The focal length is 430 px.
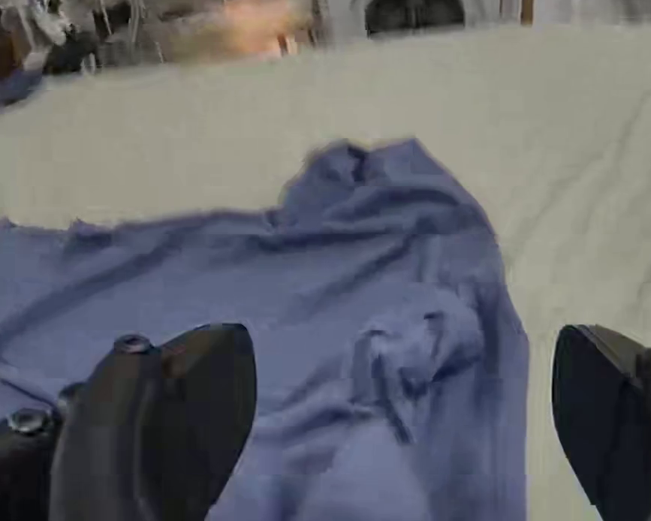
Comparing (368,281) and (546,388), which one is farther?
(368,281)

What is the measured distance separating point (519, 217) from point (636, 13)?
4.157m

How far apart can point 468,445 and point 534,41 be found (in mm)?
766

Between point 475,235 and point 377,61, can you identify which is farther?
point 377,61

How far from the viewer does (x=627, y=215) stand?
328mm

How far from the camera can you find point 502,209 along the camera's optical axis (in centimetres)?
37.9

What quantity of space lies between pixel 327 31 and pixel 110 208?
3.794 ft

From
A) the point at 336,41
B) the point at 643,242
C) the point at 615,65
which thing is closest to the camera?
the point at 643,242

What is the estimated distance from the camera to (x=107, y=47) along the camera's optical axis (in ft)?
13.927

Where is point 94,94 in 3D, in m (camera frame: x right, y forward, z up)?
(-0.576, 0.899, 0.356)

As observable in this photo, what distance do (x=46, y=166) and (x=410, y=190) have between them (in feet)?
2.052

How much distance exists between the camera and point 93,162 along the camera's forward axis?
2.033 feet

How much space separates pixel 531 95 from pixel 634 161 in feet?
0.679

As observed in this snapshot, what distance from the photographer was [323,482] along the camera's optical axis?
249 millimetres

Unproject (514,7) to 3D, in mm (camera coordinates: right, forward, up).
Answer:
(654, 1194, 866)

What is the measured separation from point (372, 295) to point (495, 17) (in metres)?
1.294

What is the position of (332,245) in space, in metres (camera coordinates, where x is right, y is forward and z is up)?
(0.006, 0.383, 0.013)

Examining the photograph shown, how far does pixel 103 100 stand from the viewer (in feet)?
2.766

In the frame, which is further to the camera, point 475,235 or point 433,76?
point 433,76

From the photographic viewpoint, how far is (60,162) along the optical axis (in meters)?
0.641

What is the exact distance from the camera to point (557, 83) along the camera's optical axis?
537mm

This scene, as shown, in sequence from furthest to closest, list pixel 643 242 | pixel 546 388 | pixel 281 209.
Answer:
pixel 281 209 > pixel 643 242 > pixel 546 388

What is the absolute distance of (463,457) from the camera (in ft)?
0.783
